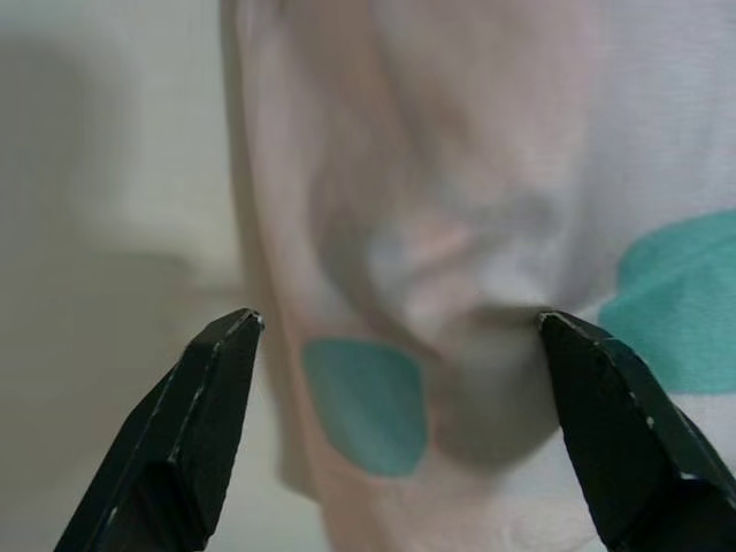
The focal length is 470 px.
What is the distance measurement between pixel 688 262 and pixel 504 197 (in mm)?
42

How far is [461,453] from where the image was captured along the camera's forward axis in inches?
4.41

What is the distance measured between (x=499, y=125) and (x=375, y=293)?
4.4cm

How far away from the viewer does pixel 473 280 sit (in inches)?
4.00

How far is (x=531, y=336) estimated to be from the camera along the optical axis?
0.340 ft

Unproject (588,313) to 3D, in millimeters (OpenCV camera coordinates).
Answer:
(49, 9, 104)

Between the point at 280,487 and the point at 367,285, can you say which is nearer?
the point at 367,285

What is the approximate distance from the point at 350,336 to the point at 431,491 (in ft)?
0.145

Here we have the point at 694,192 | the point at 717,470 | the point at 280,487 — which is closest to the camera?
the point at 717,470

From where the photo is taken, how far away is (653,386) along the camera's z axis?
7.6cm

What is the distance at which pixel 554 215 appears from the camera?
9.5cm

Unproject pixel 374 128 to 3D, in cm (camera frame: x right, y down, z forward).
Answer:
(0.1, -3.2, 10.3)

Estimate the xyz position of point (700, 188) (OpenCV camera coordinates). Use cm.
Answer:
(6.6, -1.7, 9.2)

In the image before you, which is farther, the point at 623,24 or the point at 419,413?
the point at 419,413

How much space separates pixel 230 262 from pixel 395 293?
86 millimetres

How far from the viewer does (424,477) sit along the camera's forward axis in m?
0.116

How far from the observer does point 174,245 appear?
0.166 m

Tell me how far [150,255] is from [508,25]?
0.447 ft

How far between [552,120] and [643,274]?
1.56 inches

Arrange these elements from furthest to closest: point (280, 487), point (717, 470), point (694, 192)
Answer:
1. point (280, 487)
2. point (694, 192)
3. point (717, 470)

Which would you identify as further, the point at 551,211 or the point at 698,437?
the point at 551,211

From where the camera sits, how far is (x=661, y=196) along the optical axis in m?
0.092

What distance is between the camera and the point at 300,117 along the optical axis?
0.117 meters
